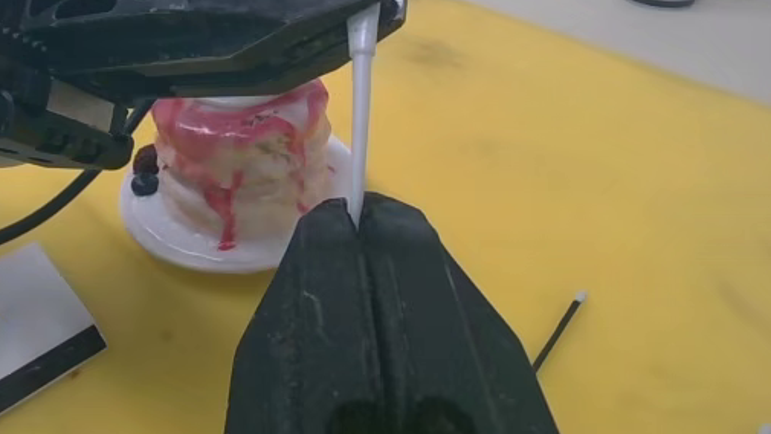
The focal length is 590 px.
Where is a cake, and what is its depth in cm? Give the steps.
Pixel: (245, 168)
Opposite edges: (159, 179), (326, 159)
Apparent span = √((326 - 159)² + (179 - 159)²) = 168 px
Physical span ≈ 7.3 cm
Distance = focal length · physical span / apparent span = 590 · 7.3 / 168 = 25.6 cm
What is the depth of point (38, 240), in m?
0.283
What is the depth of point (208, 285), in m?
0.264
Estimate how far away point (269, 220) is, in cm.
25.4
